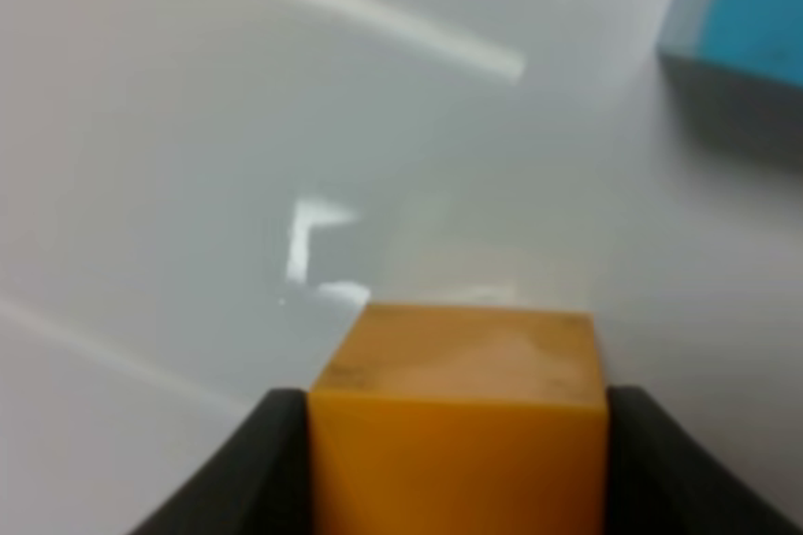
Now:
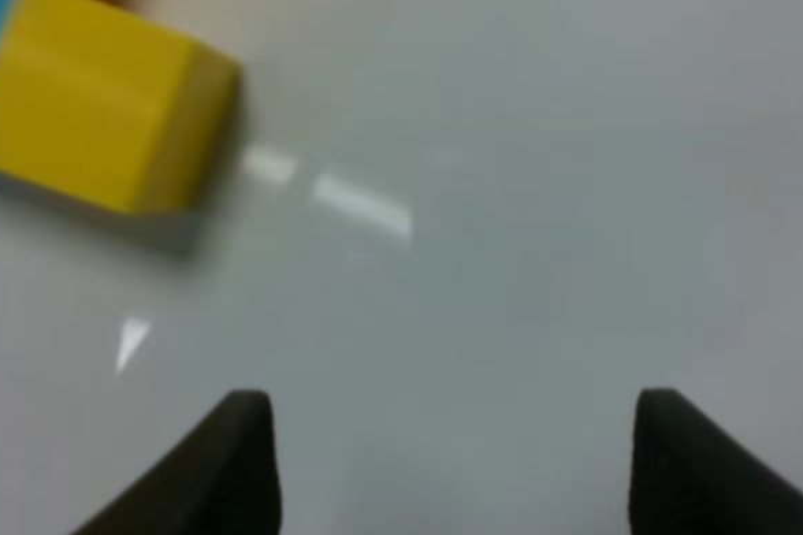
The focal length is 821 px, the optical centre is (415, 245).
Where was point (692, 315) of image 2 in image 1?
out of view
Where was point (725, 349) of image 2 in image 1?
out of view
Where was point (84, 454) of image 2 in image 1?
out of view
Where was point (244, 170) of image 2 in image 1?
out of view
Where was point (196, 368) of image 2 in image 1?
out of view
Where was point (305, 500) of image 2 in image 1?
out of view
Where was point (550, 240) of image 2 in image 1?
out of view
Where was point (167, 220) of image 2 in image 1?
out of view
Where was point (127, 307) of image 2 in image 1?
out of view
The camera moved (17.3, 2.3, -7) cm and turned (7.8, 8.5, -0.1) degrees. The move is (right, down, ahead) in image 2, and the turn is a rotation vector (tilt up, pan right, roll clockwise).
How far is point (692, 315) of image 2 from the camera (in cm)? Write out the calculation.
Same point in image 1: out of view, so can't triangulate
Estimated depth ≈ 24.9 cm
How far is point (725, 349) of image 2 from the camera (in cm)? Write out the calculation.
Same point in image 1: out of view, so can't triangulate
Estimated depth ≈ 25.0 cm
